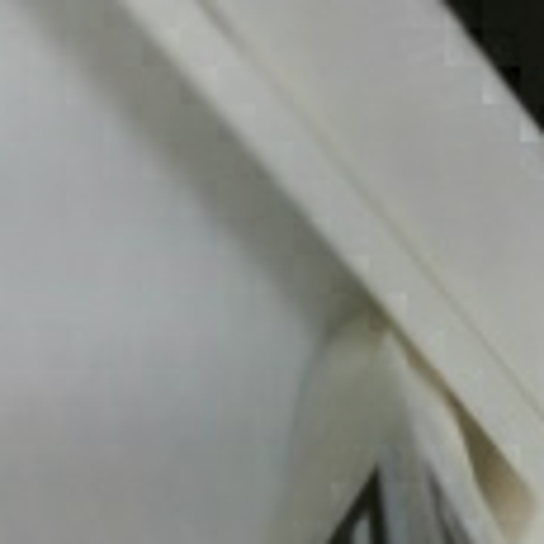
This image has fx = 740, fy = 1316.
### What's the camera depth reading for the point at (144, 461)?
153 mm.

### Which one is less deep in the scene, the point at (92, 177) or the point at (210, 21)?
The point at (210, 21).

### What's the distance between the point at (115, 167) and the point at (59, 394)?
28 mm.

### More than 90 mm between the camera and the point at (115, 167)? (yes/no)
Yes.

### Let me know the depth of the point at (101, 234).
148 mm.

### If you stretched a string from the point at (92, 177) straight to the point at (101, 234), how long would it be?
6 mm.

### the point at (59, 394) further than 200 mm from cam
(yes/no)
No.

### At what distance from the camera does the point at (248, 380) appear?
150 mm.

